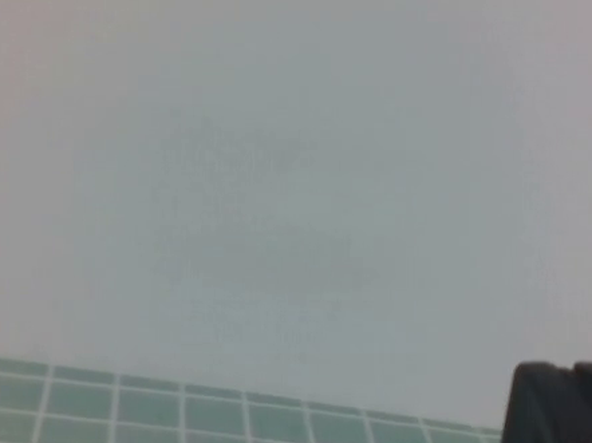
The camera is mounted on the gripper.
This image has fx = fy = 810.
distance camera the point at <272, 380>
I'd say 73.1 centimeters.
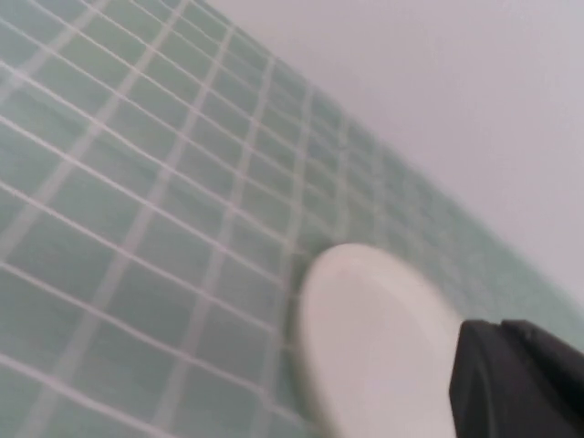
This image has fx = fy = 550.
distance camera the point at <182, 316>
I'd say 36.1 centimeters.
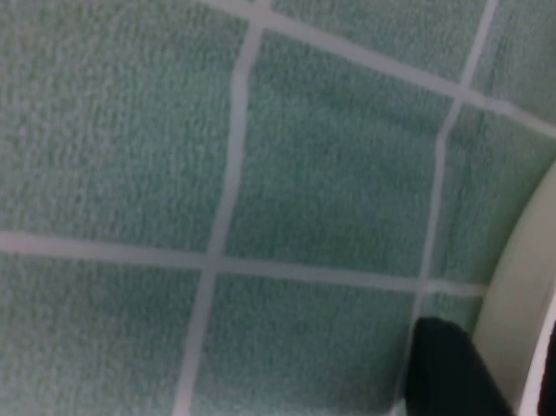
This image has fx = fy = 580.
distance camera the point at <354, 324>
I'd say 10.3 centimeters.
